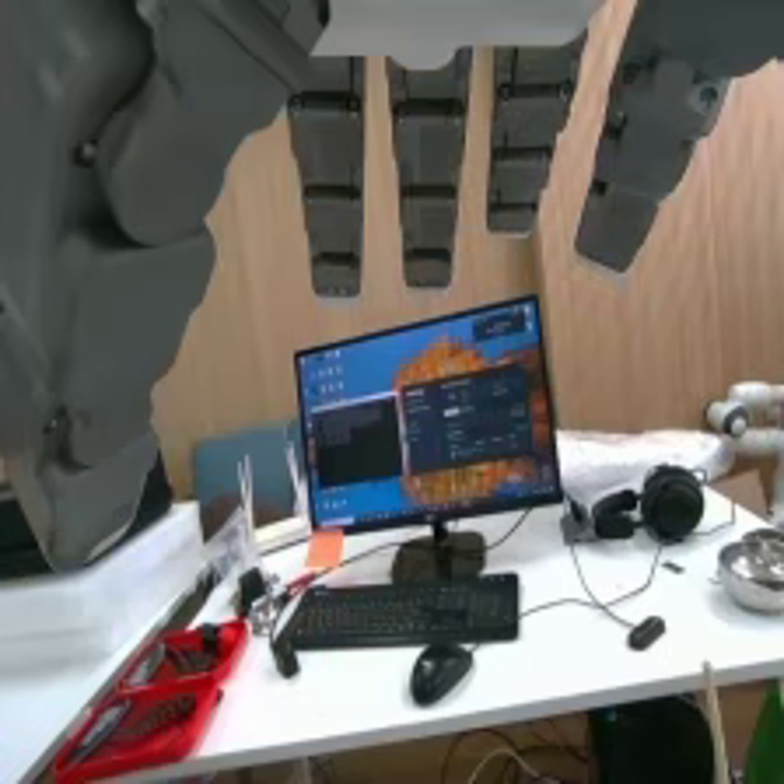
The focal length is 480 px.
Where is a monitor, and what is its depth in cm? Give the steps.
Position in the image: (435, 421)
Endpoints: (305, 442), (551, 408)
Size in pixels = sqrt((551 - 305)^2 + (442 - 408)^2) = 248 px
Actual size ≈ 54.0 cm
Depth = focal length * actual size / size in pixels = 480 * 54.0 / 248 = 104.5 cm
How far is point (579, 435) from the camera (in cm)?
111.1
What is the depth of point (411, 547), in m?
1.116
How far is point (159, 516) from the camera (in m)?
1.234
